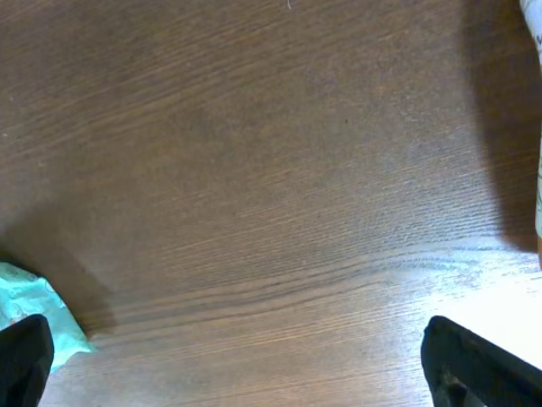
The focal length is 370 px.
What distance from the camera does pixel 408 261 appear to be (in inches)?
11.02

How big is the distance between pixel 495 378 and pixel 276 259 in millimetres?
214

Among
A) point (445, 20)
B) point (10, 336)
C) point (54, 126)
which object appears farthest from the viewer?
point (54, 126)

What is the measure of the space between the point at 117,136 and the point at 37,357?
0.695 feet

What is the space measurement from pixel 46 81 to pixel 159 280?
0.177 metres

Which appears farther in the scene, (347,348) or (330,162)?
(347,348)

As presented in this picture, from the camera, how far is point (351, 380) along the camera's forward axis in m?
0.304

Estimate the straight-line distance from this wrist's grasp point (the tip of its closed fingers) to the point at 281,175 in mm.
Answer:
184

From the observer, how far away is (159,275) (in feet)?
0.954

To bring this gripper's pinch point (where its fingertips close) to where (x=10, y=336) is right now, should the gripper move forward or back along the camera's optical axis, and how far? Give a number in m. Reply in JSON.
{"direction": "back", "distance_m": 0.020}

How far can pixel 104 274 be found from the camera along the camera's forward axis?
29.3cm

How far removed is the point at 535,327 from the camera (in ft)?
0.943

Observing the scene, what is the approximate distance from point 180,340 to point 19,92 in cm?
23.7

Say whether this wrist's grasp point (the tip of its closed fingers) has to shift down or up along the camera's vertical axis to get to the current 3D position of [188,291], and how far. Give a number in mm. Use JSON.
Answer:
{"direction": "down", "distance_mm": 37}

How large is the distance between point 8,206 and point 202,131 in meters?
0.179

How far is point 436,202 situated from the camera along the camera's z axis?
0.885 ft

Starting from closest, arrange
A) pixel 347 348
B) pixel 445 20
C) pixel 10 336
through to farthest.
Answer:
pixel 10 336
pixel 445 20
pixel 347 348

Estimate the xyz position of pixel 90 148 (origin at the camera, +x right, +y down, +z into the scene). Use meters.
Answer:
(-0.139, -0.042, 0.269)

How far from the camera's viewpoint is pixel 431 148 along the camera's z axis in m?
0.261

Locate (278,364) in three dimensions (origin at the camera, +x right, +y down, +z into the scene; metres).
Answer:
(0.005, 0.133, 0.304)

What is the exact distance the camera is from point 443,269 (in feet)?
0.920

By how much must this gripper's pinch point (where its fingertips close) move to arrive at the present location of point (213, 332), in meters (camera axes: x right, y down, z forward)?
(-0.037, 0.073, 0.206)

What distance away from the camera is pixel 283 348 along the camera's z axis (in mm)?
301

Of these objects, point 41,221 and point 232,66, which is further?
point 41,221

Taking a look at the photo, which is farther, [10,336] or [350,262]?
[350,262]

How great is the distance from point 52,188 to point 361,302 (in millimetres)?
260

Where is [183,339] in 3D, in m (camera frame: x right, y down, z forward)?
(-0.074, 0.115, 0.303)
